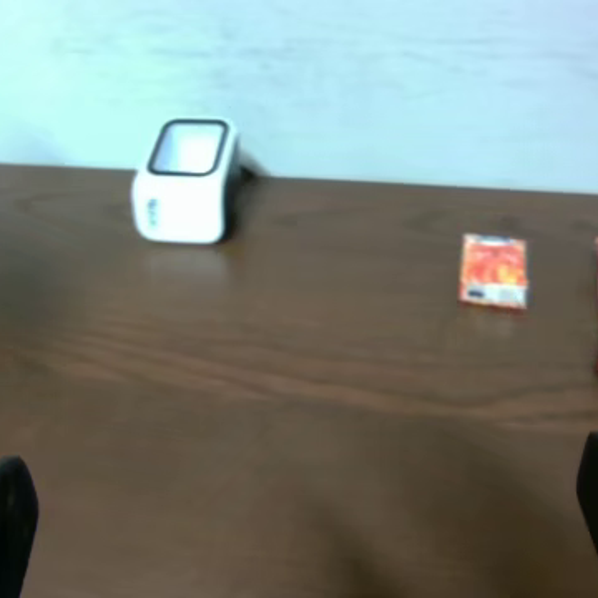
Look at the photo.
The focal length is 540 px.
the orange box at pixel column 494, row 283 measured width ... 51 millimeters
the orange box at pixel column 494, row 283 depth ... 430 millimeters
